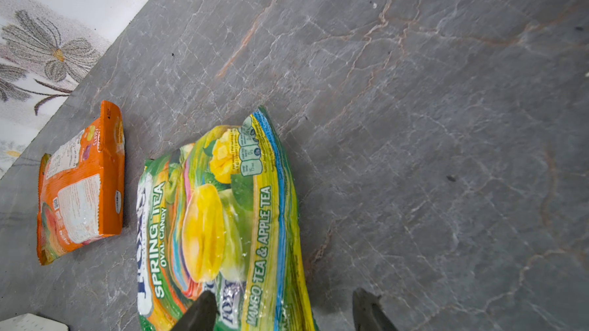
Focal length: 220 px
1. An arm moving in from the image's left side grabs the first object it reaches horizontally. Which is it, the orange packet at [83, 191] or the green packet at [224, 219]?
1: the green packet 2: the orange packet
2
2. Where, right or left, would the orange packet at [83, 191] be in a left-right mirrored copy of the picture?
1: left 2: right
2
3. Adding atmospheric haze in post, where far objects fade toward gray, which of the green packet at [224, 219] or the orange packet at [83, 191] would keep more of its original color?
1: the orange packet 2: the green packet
2
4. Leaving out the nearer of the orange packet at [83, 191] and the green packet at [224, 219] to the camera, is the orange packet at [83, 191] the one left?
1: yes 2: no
1
